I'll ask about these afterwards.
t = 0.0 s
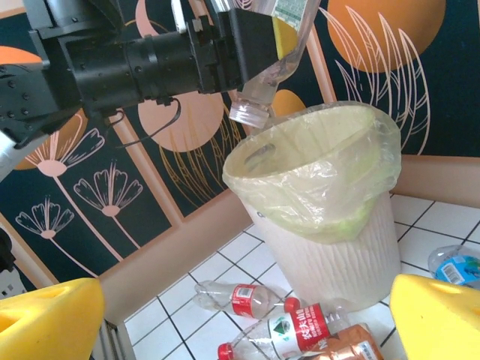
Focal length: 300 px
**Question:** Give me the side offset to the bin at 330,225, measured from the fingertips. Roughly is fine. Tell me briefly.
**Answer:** For the bin at 330,225: 11 centimeters to the right.

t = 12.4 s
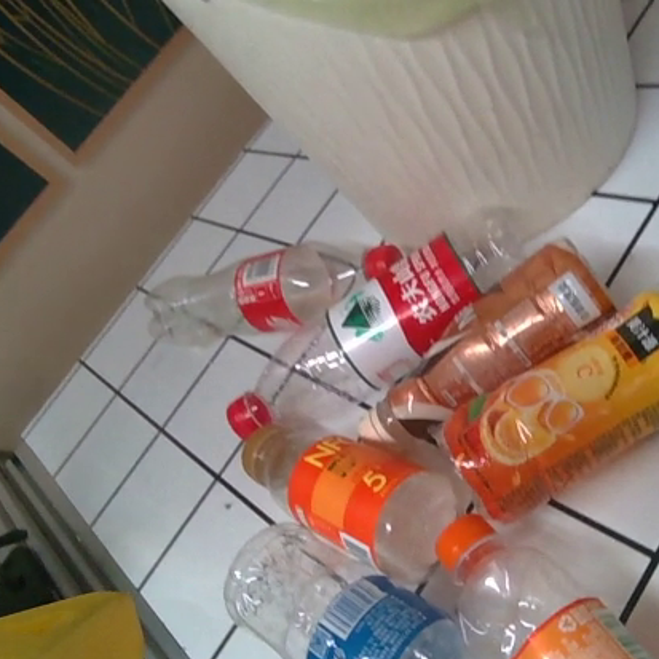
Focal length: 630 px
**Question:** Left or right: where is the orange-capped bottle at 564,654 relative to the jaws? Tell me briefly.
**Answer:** Right for the orange-capped bottle at 564,654.

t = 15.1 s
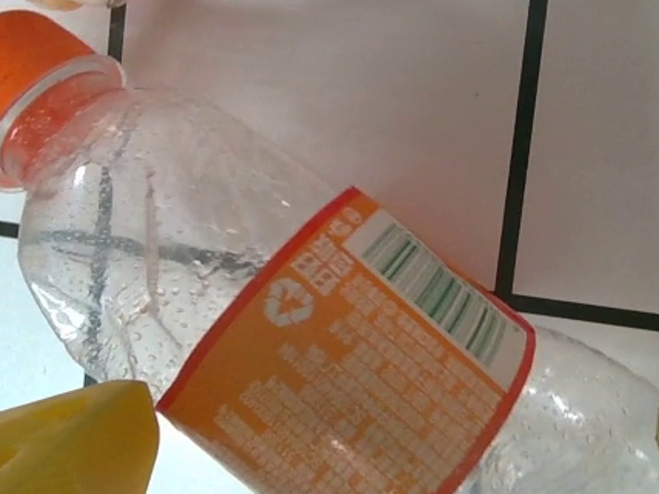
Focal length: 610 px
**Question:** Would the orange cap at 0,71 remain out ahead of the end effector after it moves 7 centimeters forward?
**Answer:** No

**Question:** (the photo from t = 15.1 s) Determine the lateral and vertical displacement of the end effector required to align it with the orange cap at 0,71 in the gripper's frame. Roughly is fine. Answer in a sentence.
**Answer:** Adjust 7 centimeters to the left and 4 centimeters up.

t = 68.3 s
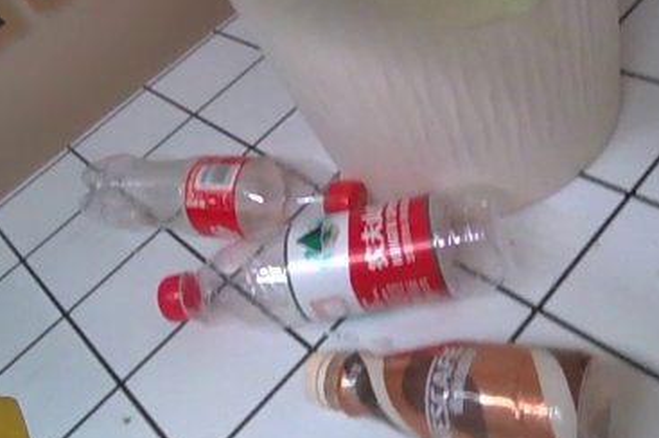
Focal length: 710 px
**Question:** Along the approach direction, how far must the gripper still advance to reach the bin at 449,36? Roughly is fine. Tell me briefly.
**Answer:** Looks like 28 centimeters.

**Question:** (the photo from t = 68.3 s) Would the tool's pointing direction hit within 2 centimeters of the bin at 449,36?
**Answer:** No

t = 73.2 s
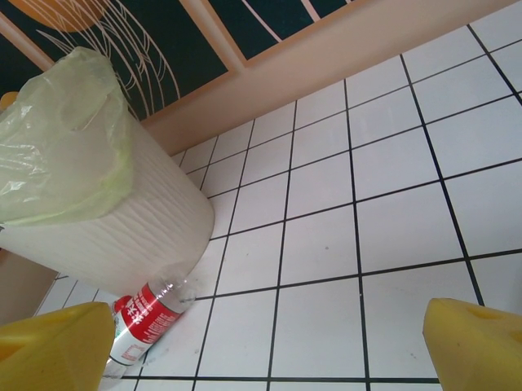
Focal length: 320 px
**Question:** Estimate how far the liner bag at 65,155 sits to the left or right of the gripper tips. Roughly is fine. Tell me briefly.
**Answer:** Estimate: 20 centimeters to the left.

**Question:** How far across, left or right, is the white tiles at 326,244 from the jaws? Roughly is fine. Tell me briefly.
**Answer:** 8 centimeters to the right.

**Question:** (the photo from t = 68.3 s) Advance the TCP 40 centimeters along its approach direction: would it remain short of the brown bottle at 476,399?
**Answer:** No

